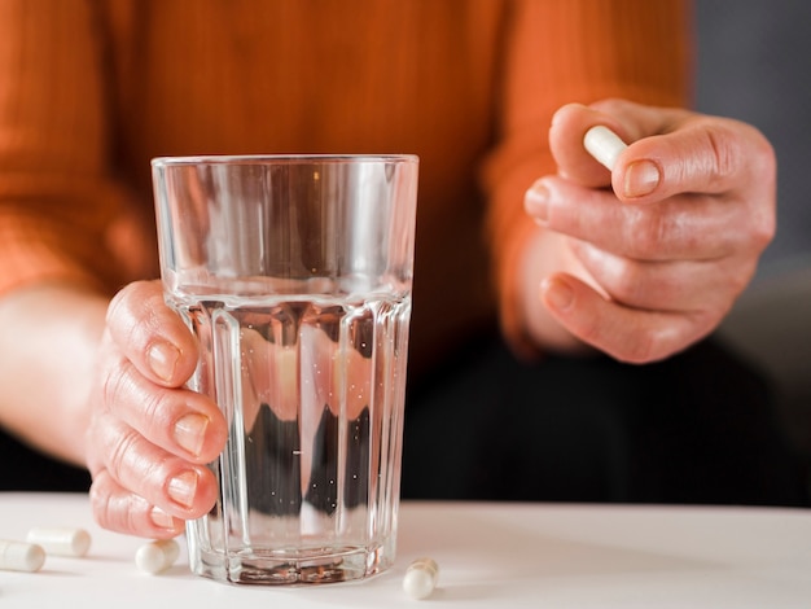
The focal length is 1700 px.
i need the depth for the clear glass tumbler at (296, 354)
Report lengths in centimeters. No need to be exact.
55 centimeters.

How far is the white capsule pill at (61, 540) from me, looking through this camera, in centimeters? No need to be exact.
58 centimeters.

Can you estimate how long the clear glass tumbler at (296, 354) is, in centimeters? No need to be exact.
14 centimeters.

